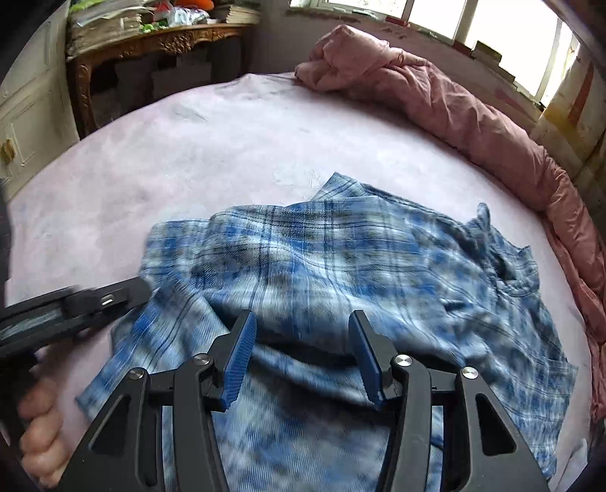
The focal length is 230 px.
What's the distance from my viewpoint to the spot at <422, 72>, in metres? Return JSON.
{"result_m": 0.457}
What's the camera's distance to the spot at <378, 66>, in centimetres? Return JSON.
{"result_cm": 45.2}
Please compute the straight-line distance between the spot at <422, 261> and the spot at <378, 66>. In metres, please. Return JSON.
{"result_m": 0.590}
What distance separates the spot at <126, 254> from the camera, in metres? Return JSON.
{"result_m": 0.169}
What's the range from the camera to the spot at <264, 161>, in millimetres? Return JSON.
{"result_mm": 284}
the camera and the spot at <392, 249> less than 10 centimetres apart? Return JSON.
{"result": false}
